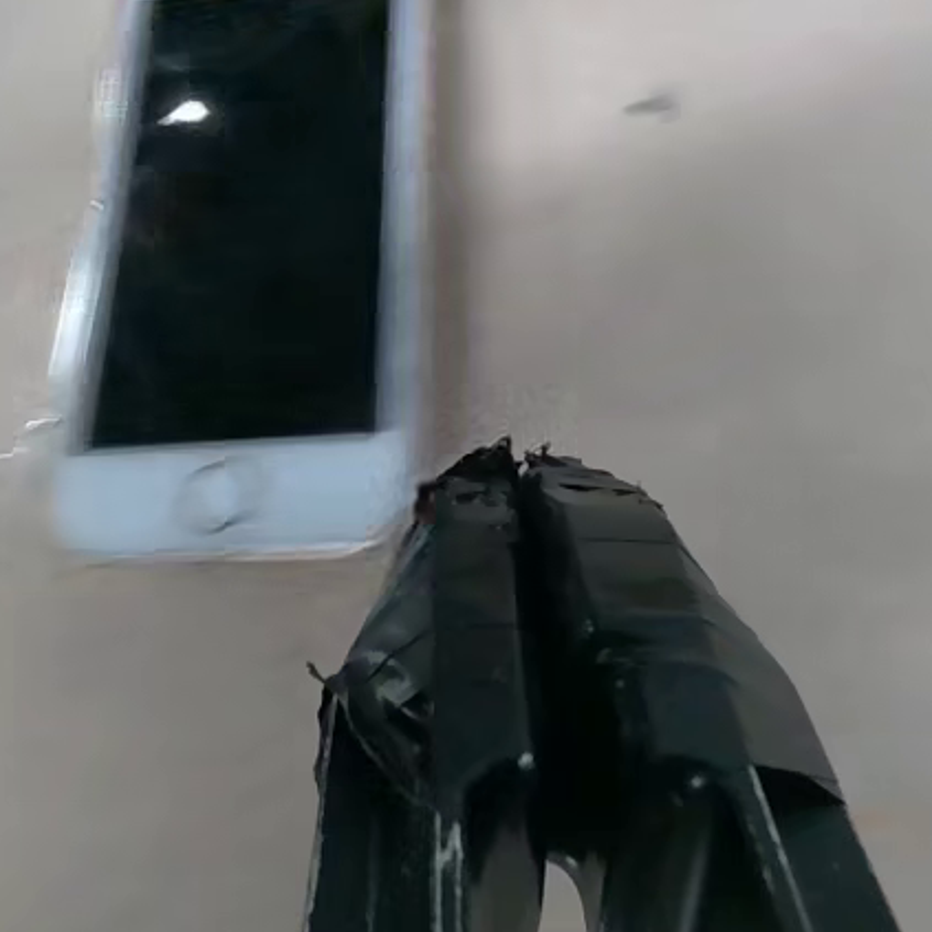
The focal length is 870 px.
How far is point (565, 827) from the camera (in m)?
0.06
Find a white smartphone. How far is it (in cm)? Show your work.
Pixel: (283, 27)
Edges: (92, 220), (422, 227)
Size in the image = √((422 - 92)² + (227 - 220)²) = 330 px
True size ≈ 5.6 cm
Distance from the camera = focal length · true size / size in the image = 870 · 5.6 / 330 = 14.8 cm
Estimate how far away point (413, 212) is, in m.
0.14
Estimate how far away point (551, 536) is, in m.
0.08
